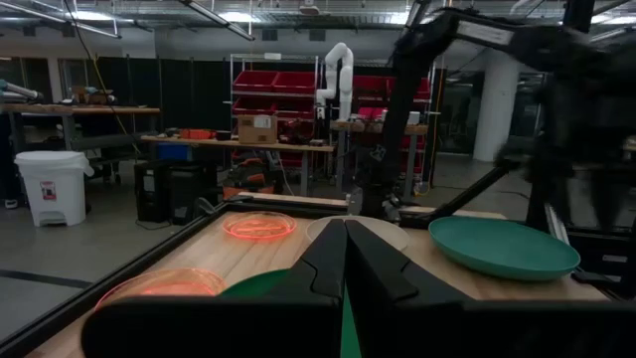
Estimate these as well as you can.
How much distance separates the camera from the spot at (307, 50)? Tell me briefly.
The spot at (307, 50) appears at a camera distance of 4.86 m.

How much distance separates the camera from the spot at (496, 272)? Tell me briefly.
The spot at (496, 272) appears at a camera distance of 0.52 m.

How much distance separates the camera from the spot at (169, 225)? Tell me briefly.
The spot at (169, 225) appears at a camera distance of 2.95 m.

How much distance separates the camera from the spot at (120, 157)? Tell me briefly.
The spot at (120, 157) appears at a camera distance of 3.74 m.

